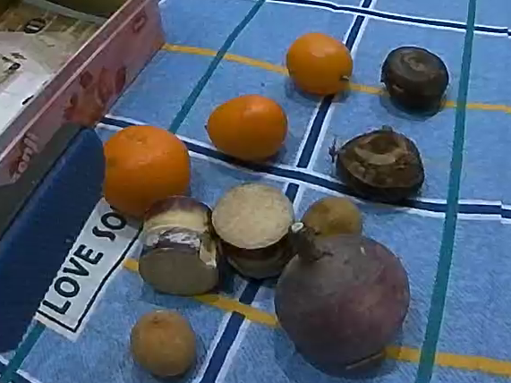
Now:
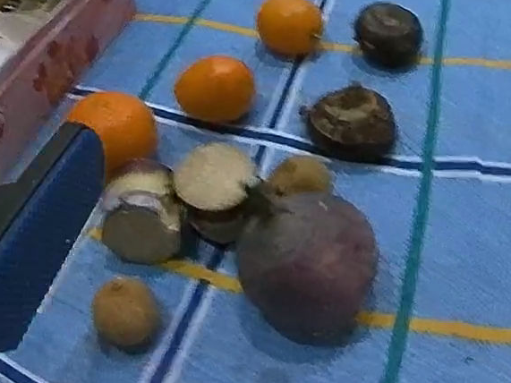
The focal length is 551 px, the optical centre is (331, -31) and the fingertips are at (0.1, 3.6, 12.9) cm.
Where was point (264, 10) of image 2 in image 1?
[294, 48]
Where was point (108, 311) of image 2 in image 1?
[148, 343]
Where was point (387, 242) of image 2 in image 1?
[415, 281]
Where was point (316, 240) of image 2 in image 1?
[358, 282]
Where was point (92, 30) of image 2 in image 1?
[122, 60]
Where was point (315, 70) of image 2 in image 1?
[343, 110]
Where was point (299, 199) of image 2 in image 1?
[336, 241]
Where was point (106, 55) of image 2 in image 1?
[134, 84]
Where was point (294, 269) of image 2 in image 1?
[336, 310]
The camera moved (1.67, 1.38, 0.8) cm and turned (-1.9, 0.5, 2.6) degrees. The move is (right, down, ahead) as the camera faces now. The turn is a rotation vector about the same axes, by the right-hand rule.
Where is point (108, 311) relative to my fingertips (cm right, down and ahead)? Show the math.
Match in image 1: (148, 343)
Lens distortion: too large to triangulate
Depth by eye ≈ 15.5 cm
Right of the camera ≈ -7.8 cm
Down from the camera ≈ 12.1 cm
Offset = (right, down, depth) − fingertips = (-7.8, 12.1, 15.5) − (0.1, 3.6, 12.9) = (-7.9, 8.5, 2.6) cm
Between the fingers? no
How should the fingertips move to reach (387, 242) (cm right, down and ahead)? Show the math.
Match in image 1: (415, 281)
Lens distortion: too large to triangulate
Depth by eye ≈ 20.1 cm
Right of the camera ≈ 2.3 cm
Down from the camera ≈ 11.0 cm
Offset = (right, down, depth) − fingertips = (2.3, 11.0, 20.1) − (0.1, 3.6, 12.9) = (2.2, 7.4, 7.2) cm
Between the fingers? no
